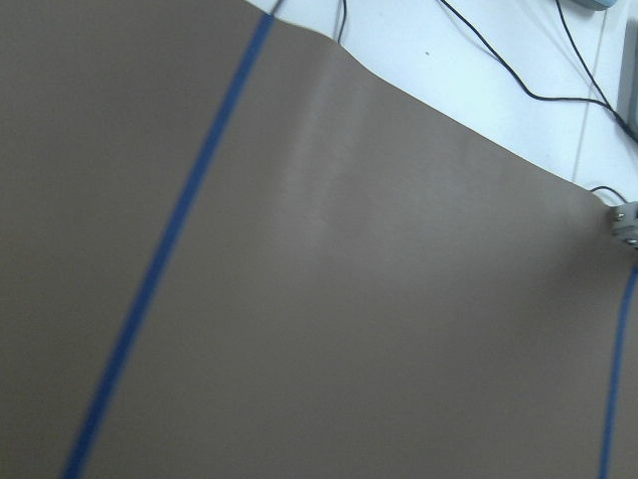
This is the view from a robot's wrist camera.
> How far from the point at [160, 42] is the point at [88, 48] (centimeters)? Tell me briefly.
~4.6 cm
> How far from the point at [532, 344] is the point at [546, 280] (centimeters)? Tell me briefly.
~5.8 cm
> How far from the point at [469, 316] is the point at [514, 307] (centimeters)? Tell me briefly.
~4.6 cm
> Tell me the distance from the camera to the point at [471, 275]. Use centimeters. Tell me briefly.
38.1 cm from the camera.
